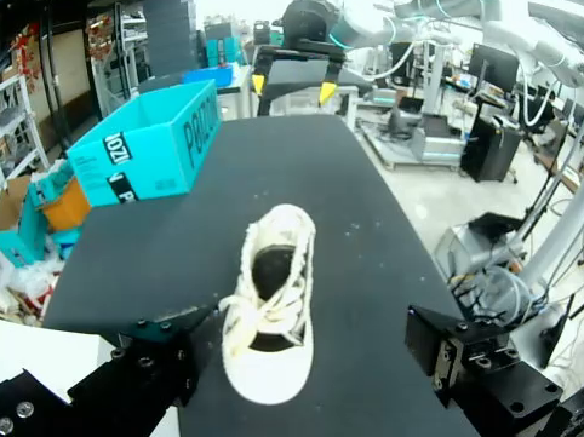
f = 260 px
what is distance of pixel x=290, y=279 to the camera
0.25 m
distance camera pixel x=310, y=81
1.34 m
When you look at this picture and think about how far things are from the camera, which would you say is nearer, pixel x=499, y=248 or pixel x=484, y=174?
pixel x=499, y=248
